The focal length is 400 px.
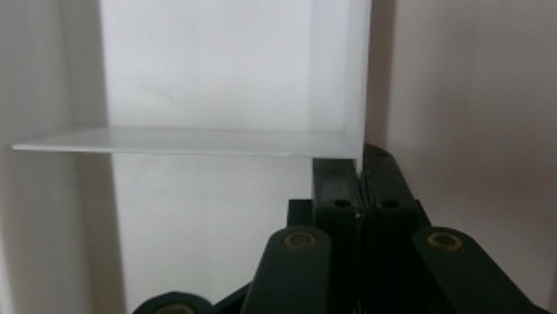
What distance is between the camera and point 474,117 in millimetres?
176

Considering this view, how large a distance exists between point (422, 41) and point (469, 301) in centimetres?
14.1

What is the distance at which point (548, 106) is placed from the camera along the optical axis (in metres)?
0.17

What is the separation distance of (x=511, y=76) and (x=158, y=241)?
0.18m

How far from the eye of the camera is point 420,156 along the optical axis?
181 mm

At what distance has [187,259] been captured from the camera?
20.2 centimetres

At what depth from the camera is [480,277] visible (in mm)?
63

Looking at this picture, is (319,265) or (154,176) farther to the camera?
(154,176)

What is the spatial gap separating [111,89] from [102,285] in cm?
9.9

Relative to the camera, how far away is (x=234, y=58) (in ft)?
0.60

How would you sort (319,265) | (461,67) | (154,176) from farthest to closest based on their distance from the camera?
(154,176), (461,67), (319,265)

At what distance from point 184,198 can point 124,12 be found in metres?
0.09

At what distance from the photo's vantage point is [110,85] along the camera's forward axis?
0.19 metres

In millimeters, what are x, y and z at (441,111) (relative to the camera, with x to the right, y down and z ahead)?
(74, -21, 177)

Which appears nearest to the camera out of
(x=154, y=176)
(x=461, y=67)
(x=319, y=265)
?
(x=319, y=265)

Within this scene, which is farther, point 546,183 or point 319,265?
point 546,183

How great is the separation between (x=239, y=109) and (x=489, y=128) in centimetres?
11.4

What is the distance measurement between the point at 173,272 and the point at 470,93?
0.17 m

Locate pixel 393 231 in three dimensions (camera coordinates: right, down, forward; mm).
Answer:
(24, 16, 83)

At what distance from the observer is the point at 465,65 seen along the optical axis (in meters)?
0.17

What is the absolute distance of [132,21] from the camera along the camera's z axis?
0.609ft

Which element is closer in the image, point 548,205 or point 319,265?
point 319,265

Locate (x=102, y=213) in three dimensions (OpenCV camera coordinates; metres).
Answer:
(-0.085, 0.028, 0.202)
